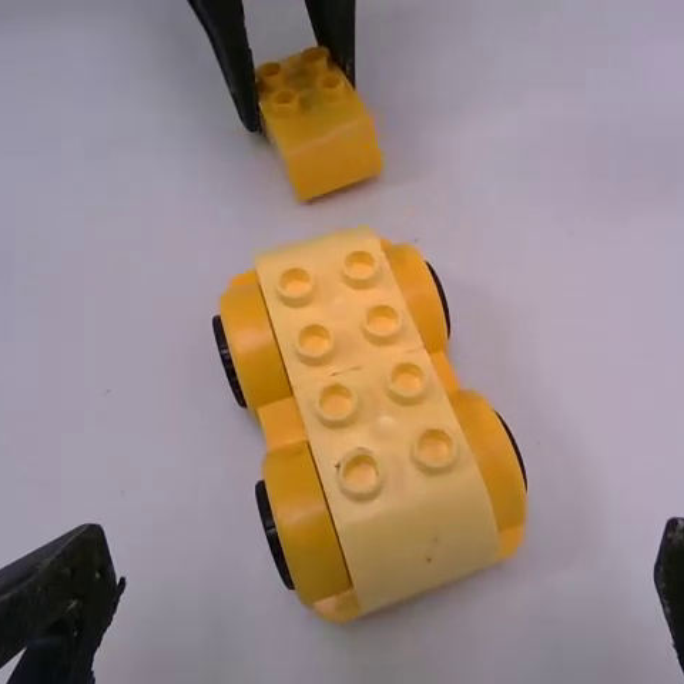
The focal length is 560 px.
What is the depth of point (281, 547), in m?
0.117
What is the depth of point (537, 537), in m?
0.147
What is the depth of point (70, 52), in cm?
23.2
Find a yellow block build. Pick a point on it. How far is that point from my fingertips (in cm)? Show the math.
Where the fingertips would meet: at (386, 553), depth ≈ 9.5 cm
Yellow block build: at (391, 492), depth ≈ 11.3 cm
Forward = object depth − fingertip depth = 11.3 − 9.5 = 1.8 cm
Right of the fingertips ≈ 0.1 cm
Down from the fingertips ≈ -0.6 cm
Total distance = √(forward² + right² + down²) = √(1.8² + 0.1² + (-0.6)²) = 1.9 cm
